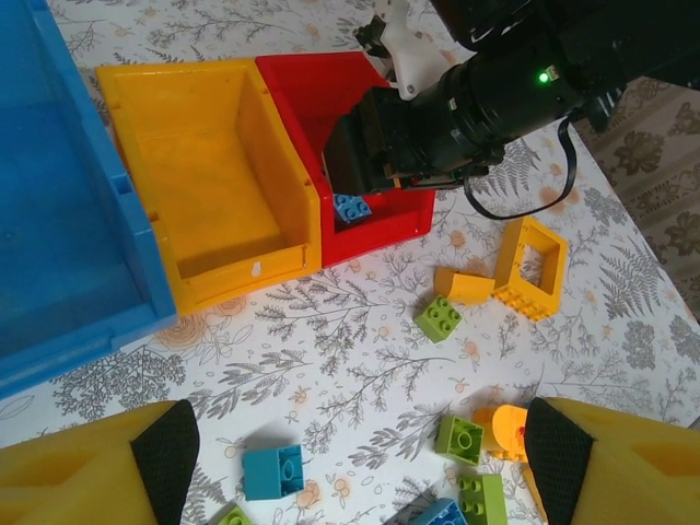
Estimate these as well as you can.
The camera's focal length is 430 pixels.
Horizontal centring requires the orange-yellow bin at (208, 164) to move toward the right.
Decreasing the gripper's distance from the red bin at (301, 104) requires a lateral move to the left.
Gripper direction (vertical, image) to get closer to the red bin at (301, 104): up.
